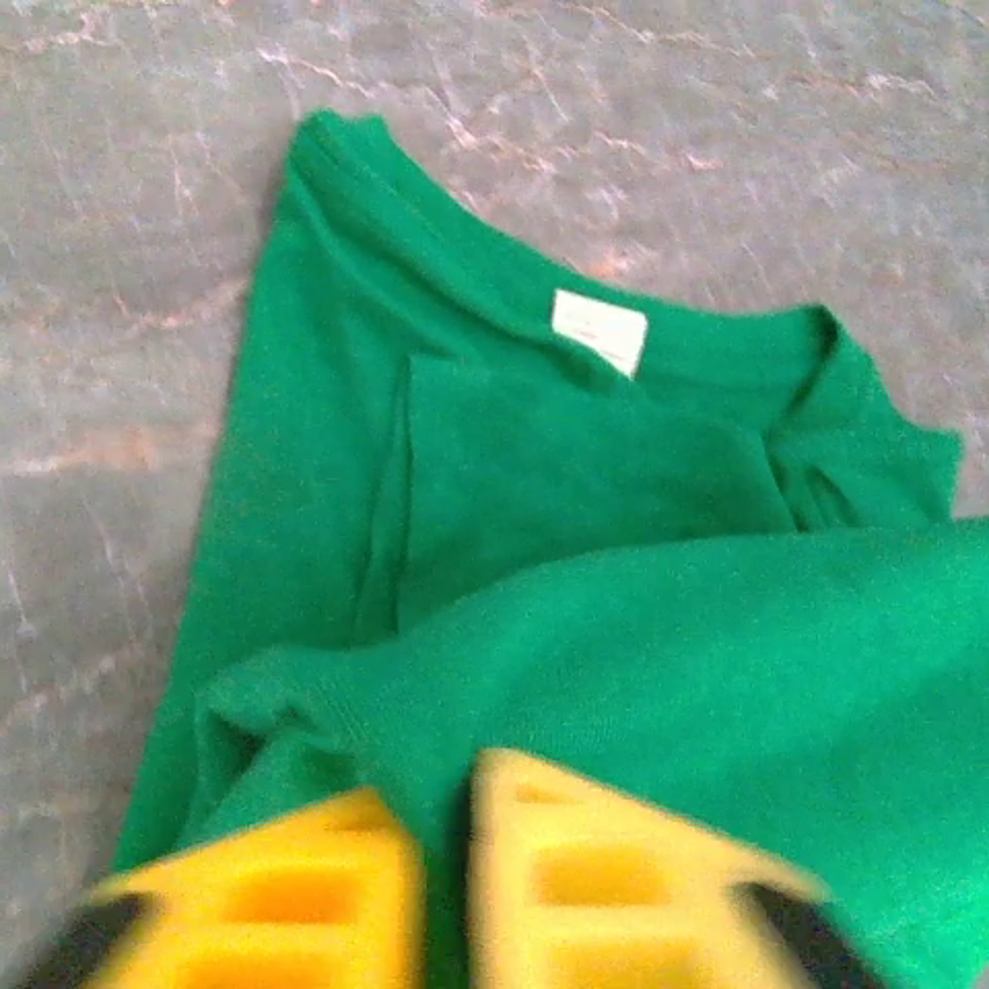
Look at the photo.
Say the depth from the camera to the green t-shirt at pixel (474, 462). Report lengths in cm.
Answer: 21.9 centimeters or so.
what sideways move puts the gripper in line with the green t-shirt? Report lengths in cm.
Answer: Something like 0.8 centimeters right.
